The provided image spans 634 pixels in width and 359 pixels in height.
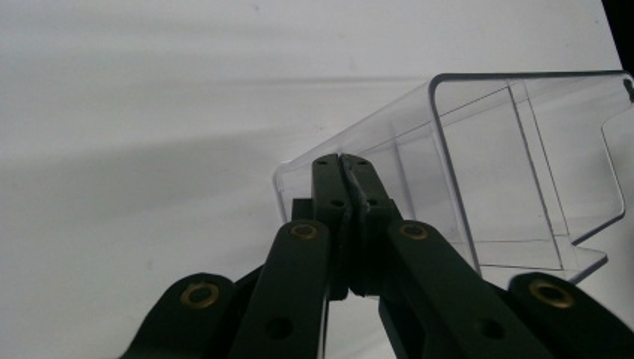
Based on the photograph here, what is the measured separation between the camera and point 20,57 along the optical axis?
0.404ft

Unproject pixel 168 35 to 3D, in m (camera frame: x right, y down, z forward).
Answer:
(-0.070, -0.068, 0.151)

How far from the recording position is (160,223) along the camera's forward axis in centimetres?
13.6

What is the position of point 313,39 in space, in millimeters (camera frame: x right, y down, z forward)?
(-2, -83, 191)

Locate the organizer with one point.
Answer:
(524, 172)

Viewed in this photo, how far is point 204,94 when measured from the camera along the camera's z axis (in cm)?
15.4

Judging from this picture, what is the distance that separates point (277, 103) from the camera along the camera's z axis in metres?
0.172

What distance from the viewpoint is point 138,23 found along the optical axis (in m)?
0.146

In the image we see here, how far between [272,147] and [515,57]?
267 millimetres

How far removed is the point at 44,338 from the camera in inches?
4.40

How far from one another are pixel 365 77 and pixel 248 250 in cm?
12.8

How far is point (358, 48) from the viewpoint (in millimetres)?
207

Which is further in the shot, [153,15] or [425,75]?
[425,75]

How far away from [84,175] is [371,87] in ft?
0.523

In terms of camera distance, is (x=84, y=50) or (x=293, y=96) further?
(x=293, y=96)

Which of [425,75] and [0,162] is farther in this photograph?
[425,75]

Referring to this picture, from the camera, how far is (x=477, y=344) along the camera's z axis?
4.7 cm

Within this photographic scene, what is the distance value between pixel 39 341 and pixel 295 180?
0.377ft
